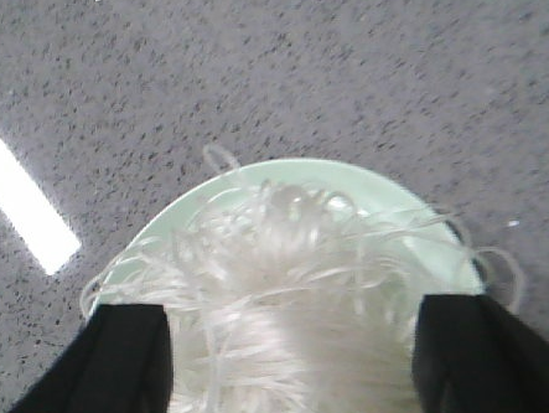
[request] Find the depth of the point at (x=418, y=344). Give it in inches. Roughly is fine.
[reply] 4
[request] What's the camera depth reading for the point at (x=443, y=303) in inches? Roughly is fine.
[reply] 4
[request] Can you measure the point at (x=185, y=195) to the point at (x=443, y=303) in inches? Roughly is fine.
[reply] 8
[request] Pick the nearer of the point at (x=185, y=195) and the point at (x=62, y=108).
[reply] point at (x=185, y=195)
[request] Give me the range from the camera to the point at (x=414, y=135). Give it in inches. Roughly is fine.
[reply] 12
